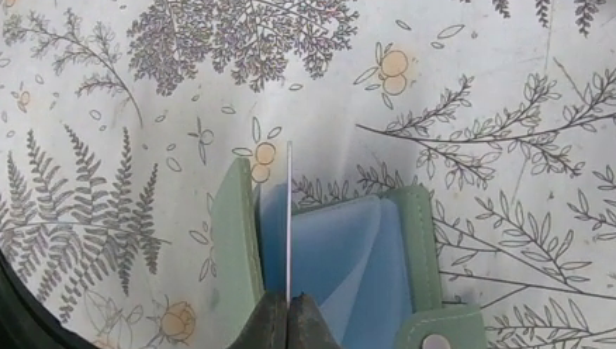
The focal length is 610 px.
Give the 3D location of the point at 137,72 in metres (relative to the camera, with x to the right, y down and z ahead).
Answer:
(-0.080, -0.047, 0.288)

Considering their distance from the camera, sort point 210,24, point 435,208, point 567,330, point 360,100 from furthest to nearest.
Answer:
point 210,24
point 360,100
point 435,208
point 567,330

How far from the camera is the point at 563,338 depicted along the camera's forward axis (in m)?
0.180

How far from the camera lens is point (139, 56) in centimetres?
28.9

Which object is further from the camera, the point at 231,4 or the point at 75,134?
the point at 75,134

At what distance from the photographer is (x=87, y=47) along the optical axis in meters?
0.308

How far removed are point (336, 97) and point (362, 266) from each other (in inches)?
2.83

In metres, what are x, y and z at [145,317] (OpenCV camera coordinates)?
(-0.072, 0.063, 0.263)

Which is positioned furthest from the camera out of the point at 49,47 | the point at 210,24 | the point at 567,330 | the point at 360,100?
the point at 49,47

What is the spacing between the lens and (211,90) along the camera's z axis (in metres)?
0.264

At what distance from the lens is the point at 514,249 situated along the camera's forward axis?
0.192 metres

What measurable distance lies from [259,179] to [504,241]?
9.8 centimetres

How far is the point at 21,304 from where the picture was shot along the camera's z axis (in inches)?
6.79

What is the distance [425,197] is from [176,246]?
0.112 meters

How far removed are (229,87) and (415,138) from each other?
8.6 centimetres

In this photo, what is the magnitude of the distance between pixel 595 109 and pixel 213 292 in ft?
0.508

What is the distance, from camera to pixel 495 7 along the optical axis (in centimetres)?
20.8

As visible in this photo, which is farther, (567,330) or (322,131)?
(322,131)

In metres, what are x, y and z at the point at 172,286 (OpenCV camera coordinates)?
(-0.059, 0.048, 0.258)

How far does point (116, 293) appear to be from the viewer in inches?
10.79

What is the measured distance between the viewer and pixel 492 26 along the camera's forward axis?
0.208 meters

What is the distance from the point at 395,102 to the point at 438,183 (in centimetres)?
3.4

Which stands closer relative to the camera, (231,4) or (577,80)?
(577,80)
